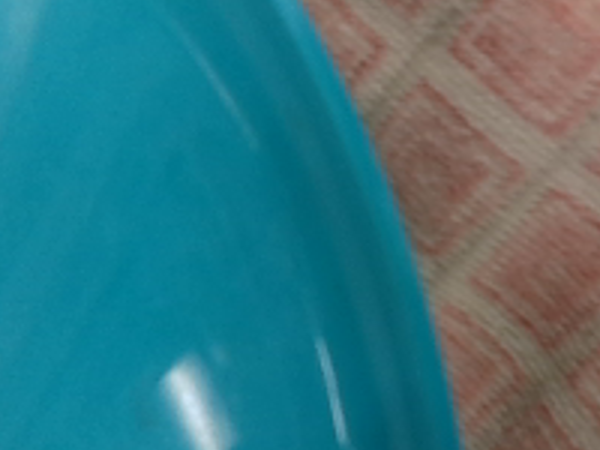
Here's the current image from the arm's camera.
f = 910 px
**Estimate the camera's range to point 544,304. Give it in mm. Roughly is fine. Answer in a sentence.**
Looking through the camera, point 544,304 is about 121 mm away.

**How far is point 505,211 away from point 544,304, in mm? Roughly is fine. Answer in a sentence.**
As the crow flies, point 505,211 to point 544,304 is 15 mm.

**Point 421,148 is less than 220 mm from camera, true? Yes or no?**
Yes.

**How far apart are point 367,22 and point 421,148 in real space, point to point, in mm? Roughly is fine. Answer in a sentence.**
Going straight from point 367,22 to point 421,148 covers 17 mm.

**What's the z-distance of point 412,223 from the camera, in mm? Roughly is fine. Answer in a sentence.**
Measured from the camera, point 412,223 is 120 mm away.

